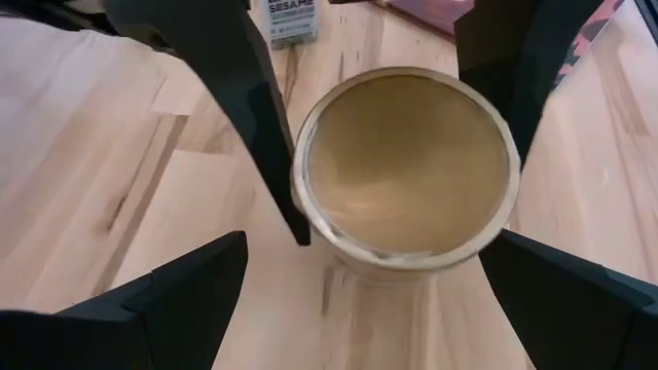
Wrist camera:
Q: How far is the tan-lidded jar located at <407, 163> from where the picture was taken? (in millimeters) Digits only.
A: 96
Q: I'm wondering whether the tan-lidded jar located at <407, 163> is less wide than 30mm. Yes or no?
A: No
